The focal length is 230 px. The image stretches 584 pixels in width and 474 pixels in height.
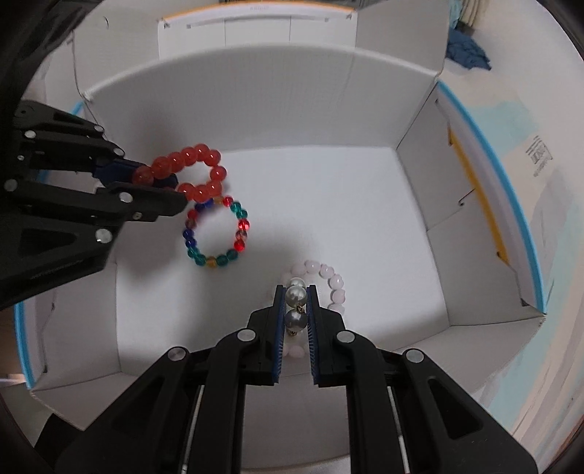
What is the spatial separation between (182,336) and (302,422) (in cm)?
12.6

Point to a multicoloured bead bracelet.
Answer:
[217, 233]

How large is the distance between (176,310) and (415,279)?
219 millimetres

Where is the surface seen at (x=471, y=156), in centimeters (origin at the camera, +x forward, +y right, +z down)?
(13.6, 14.4, -6.7)

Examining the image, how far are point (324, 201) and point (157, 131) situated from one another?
179mm

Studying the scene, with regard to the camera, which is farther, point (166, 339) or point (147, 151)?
point (147, 151)

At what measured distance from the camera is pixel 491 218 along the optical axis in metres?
0.127

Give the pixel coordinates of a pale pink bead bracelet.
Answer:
[334,283]

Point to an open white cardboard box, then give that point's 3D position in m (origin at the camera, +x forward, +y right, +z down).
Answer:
(256, 120), at (0.190, -0.039, -0.110)

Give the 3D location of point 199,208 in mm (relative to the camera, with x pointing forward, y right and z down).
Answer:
(190, -90, -27)

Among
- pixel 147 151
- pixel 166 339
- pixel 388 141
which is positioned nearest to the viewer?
pixel 166 339

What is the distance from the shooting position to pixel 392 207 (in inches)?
8.61

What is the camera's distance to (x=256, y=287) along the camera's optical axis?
17.7 centimetres

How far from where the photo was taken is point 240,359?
0.209 feet

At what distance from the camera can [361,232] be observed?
0.205 m

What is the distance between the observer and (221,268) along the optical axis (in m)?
0.179

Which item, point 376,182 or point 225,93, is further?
point 376,182

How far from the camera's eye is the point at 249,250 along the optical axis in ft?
0.615

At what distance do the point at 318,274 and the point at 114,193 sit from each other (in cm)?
15.6

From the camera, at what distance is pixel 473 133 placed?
0.415 ft
